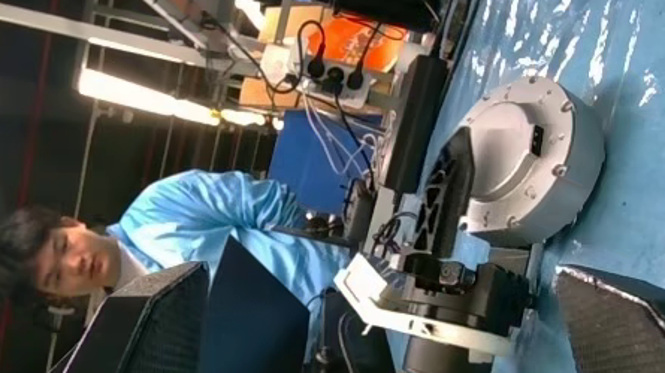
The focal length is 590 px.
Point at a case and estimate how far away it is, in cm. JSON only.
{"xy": [523, 160], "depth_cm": 28.8}
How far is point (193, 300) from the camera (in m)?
0.096
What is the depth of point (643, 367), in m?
0.077
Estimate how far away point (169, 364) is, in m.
0.082
